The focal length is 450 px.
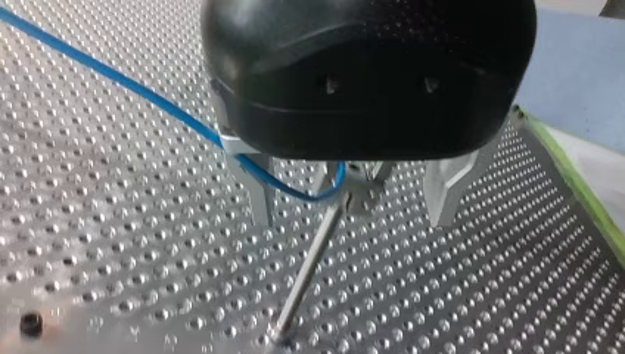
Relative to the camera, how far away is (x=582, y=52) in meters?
1.051

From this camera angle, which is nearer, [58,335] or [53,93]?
[58,335]

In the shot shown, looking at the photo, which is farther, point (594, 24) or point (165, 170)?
point (594, 24)

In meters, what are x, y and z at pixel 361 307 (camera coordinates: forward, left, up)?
(0.316, -0.031, -0.082)

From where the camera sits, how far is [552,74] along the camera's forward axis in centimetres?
103.4

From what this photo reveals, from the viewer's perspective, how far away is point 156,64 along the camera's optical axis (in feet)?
1.619

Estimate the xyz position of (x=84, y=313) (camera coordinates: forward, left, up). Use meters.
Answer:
(0.245, 0.127, -0.067)

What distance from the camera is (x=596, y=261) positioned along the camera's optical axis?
48.1 cm

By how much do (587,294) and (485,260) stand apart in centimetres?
10.8

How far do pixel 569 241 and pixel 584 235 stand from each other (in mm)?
33

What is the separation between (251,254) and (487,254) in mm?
229

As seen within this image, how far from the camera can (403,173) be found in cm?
48.8

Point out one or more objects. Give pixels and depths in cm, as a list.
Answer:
- clip (360, 191): 21.4 cm

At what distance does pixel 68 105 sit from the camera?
1.249ft

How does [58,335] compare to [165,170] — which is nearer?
[58,335]

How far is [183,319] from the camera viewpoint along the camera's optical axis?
263 millimetres

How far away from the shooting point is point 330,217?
22.3 cm

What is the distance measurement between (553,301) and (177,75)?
43.6 cm
